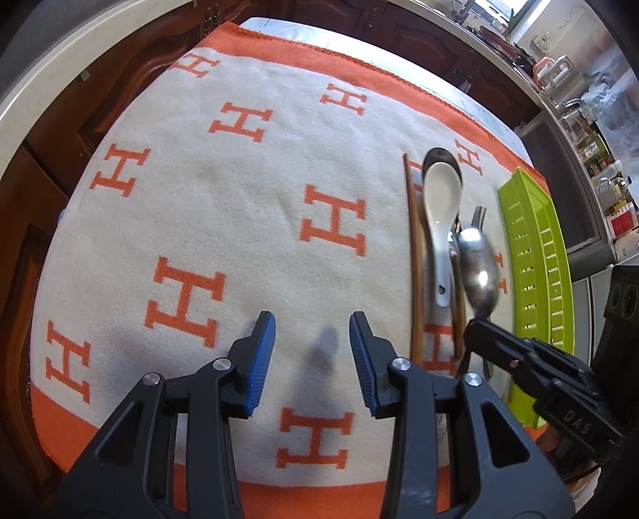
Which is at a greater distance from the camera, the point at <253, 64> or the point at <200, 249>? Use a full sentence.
Ranking the point at <253, 64> and the point at <200, 249> by depth, the farther comes out as the point at <253, 64>.
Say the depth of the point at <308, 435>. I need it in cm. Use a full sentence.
The camera is separated from the point at <308, 435> by 11.4 cm.
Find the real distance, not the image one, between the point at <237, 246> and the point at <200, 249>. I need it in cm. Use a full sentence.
Measured point to point, the point at <237, 246> and the point at <200, 249> are 2.3 cm apart.
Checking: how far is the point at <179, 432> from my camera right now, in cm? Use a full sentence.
The camera is separated from the point at <179, 432> by 9.5 cm.
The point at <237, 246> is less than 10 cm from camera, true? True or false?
false
